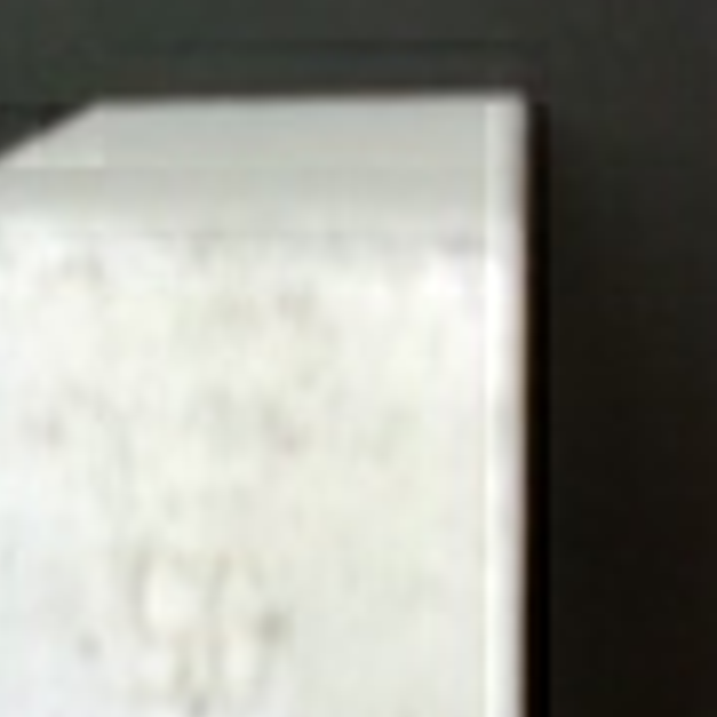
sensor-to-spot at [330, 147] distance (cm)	7.4
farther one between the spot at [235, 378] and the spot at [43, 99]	spot at [43, 99]
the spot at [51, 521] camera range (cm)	6.2
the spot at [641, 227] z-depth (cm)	8.7
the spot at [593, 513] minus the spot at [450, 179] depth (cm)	2.3
